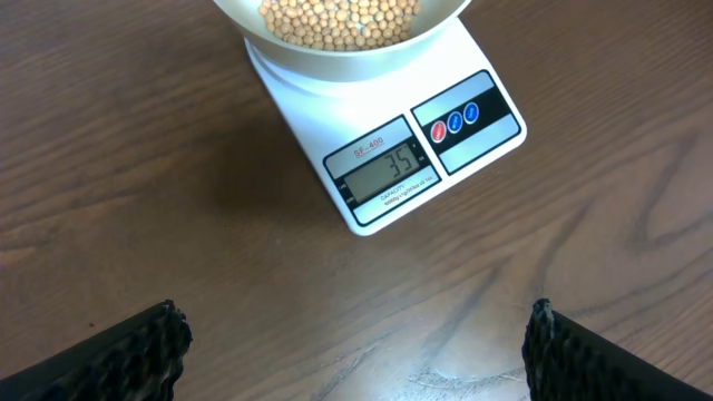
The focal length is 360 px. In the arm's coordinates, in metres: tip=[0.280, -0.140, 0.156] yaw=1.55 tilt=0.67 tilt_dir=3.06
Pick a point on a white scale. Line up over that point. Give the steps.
White scale: pixel (399, 131)
Spot straight below the gripper: (347, 298)
Gap right in the picture ≈ 0.036 m
Gap up in the picture ≈ 0.115 m
Picture right, in the arm's axes = (cos(yaw), sin(yaw)) = (cos(1.55), sin(1.55)) = (0.021, 1.000)
Picture up, in the arm's axes = (-sin(yaw), cos(yaw)) = (-1.000, 0.021)
Move = gap right × picture right + gap up × picture up = 0.036 × (0.021, 1.000) + 0.115 × (-1.000, 0.021) = (-0.114, 0.038) m
New position = tip + move = (0.280, -0.140) + (-0.114, 0.038) = (0.166, -0.102) m
Distance to move = √((-0.114)² + 0.038²) = 0.120 m
Lined up already (within 0.02 m)? 0.120 ≥ 0.02, so no
